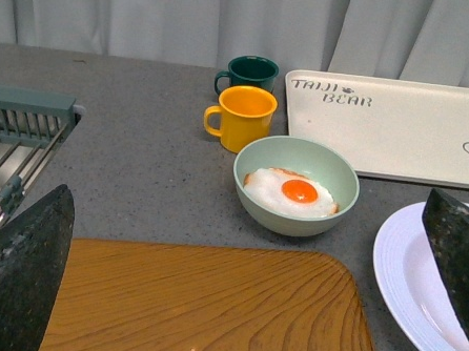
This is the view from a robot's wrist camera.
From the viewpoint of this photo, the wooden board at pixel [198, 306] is 36.1 cm away.
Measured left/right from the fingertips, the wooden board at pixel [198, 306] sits 1.7 cm left.
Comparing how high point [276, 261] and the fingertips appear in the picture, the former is lower.
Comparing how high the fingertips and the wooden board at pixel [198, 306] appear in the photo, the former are higher.
